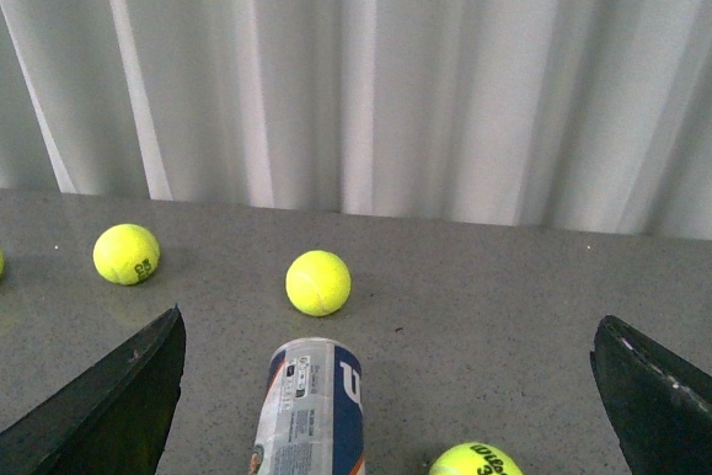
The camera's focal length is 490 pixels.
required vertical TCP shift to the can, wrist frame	down 0.218 metres
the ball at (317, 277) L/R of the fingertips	left
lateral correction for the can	left 0.029 metres
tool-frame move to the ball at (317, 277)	left 0.033 metres, then down 0.237 metres, then forward 0.329 metres
